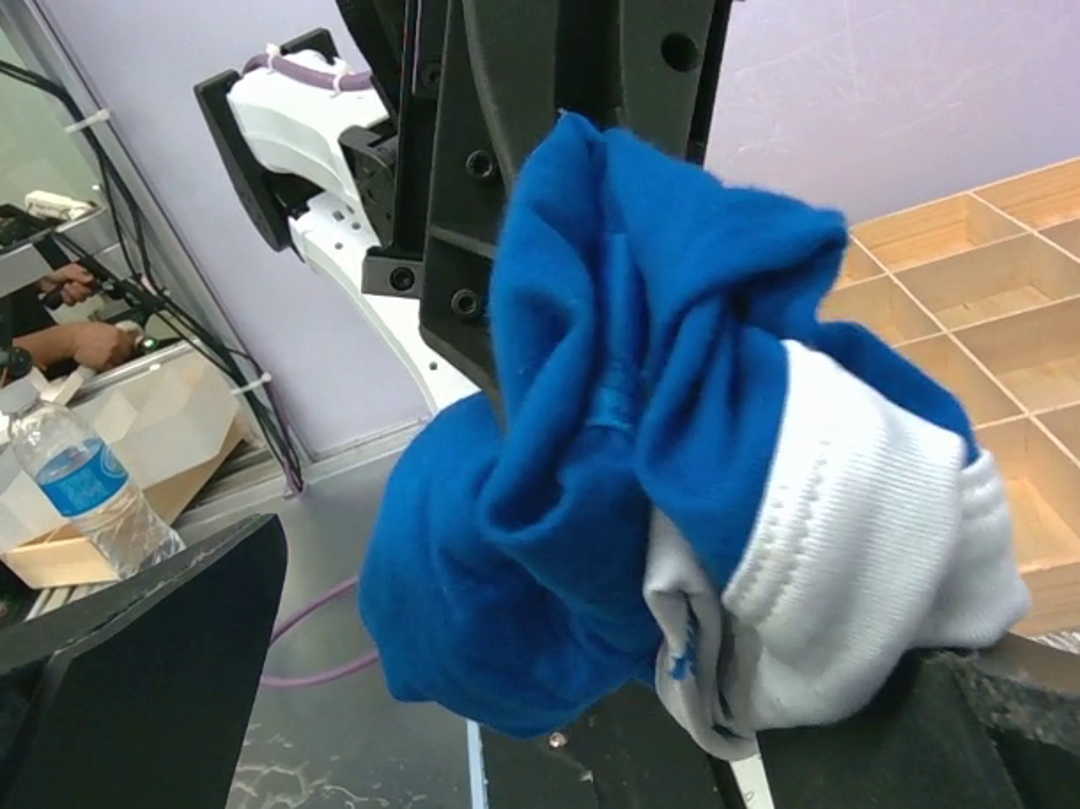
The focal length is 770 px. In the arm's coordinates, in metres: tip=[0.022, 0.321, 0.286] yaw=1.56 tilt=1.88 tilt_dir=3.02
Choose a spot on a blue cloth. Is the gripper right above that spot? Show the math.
Blue cloth: at (663, 269)
Spot straight below the gripper: (497, 527)
Error right in the picture ≈ 0.040 m
Error up in the picture ≈ -0.032 m (as if seen from straight overhead; perspective puts the point's pixel above the landing spot)
Picture right, in the arm's axes = (cos(yaw), sin(yaw)) = (cos(1.56), sin(1.56)) = (0.011, 1.000)
Picture up, in the arm's axes = (-sin(yaw), cos(yaw)) = (-1.000, 0.011)
Move = error right × picture right + error up × picture up = 0.040 × (0.011, 1.000) + (-0.032) × (-1.000, 0.011) = (0.032, 0.040) m
Target = tip + move = (0.022, 0.321) + (0.032, 0.040) = (0.054, 0.361) m
Length of the move = √(0.032² + 0.040²) = 0.051 m
Lined up (within 0.02 m)? 0.051 ≥ 0.02, so no
